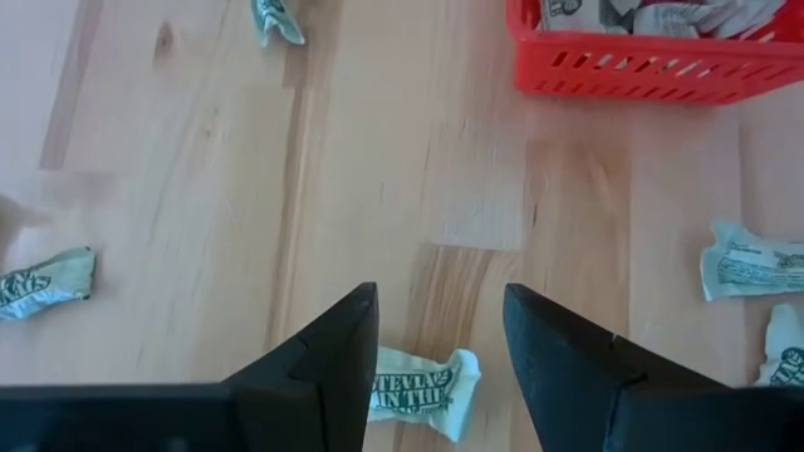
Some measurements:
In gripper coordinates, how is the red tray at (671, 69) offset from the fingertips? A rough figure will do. My fingers reach the red tray at (671, 69) once I move 8 cm to the right, 6 cm up and 5 cm forward.
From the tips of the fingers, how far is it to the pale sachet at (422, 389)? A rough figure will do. From the end effector fingertips to the pale sachet at (422, 389) it is 5 cm.
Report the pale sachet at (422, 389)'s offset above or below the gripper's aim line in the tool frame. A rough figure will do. For the arm to point straight at the pale sachet at (422, 389), its up/down shift in the end effector's frame is 5 cm down.
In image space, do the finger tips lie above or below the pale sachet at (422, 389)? The finger tips appear above the pale sachet at (422, 389) in the picture.
